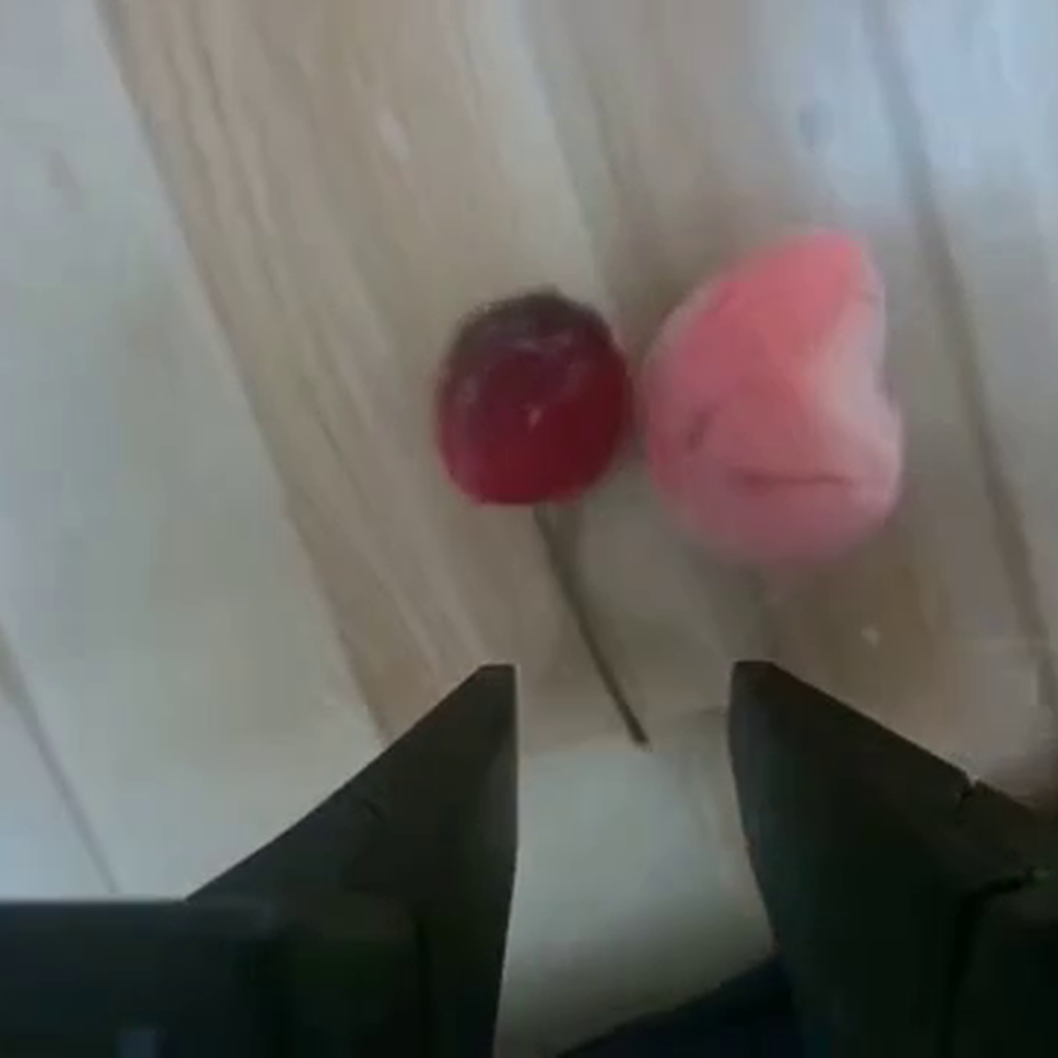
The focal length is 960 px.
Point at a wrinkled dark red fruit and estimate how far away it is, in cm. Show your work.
Position in the image: (536, 377)
Opposite edges: (534, 295), (534, 504)
Size in pixels = 504 - 295 = 209 px
Physical size: about 2.3 cm
Distance from the camera = focal length * physical size / size in pixels = 960 * 2.3 / 209 = 10.6 cm
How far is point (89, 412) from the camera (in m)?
0.114
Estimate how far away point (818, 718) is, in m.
0.088
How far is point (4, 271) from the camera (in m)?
0.112
